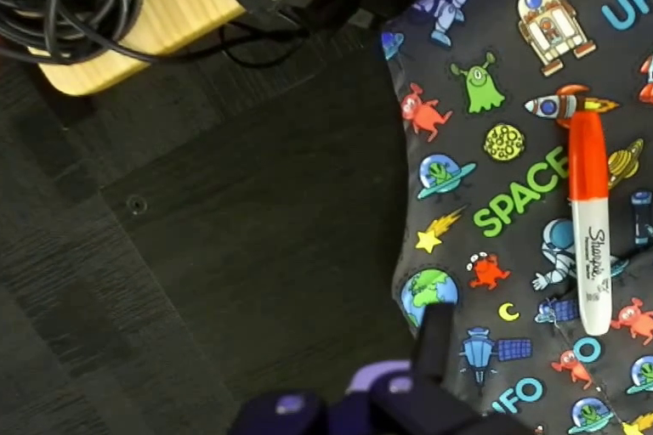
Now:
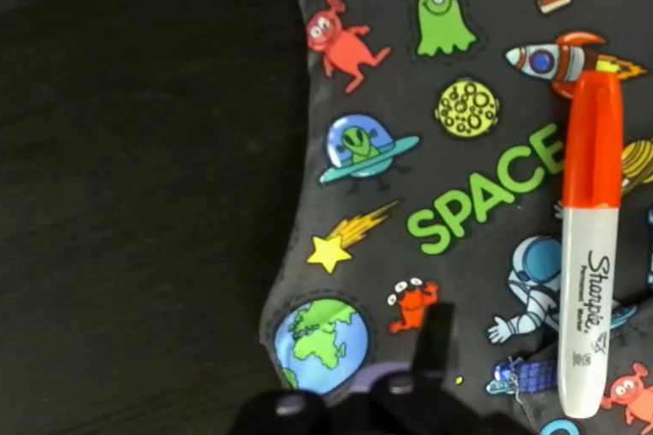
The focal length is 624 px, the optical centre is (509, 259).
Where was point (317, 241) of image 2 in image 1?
[420, 234]
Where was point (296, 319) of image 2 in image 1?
[412, 283]
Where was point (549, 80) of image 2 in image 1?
[554, 118]
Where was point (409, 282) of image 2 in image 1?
[479, 255]
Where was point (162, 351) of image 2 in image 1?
[336, 307]
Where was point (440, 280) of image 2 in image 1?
[498, 252]
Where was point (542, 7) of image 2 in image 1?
[544, 72]
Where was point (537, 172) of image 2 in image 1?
[553, 177]
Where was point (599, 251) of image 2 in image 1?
[596, 227]
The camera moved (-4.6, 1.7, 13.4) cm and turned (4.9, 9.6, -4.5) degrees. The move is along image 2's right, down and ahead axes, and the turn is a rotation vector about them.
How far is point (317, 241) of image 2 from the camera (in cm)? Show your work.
In image 1: (420, 234)
Lens distortion: small
With the camera's turn undone = (420, 234) rotated by (-4.9, -9.6, 4.5) degrees = (310, 276)
Shift in y = 276 − 241 = 35 px
Pixels from centre = 276 − 259 = 17 px
Depth = (focal length × move down − pixels from centre × move ahead) / shift = (624 × 1.7 − 17 × 13.4) / 35 = (1060.8 − 227.8) / 35 = 833 / 35 = 23.8 cm
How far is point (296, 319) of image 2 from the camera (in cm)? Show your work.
In image 1: (412, 283)
Lens distortion: small
With the camera's turn undone = (412, 283) rotated by (-4.9, -9.6, 4.5) degrees = (296, 327)
Shift in y = 327 − 319 = 8 px, too small to triangulate
Depth ≈ 24.3 cm
